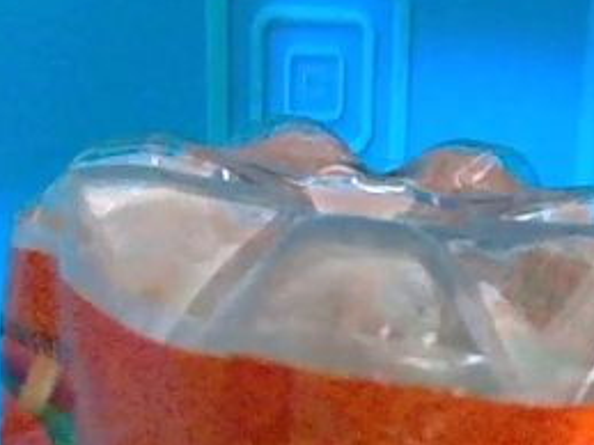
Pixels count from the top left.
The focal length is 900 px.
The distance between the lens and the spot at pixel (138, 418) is 0.05 m.
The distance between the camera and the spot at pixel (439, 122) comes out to 0.48 m.
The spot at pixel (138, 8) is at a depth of 0.38 m.
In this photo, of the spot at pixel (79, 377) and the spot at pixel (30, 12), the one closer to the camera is the spot at pixel (79, 377).
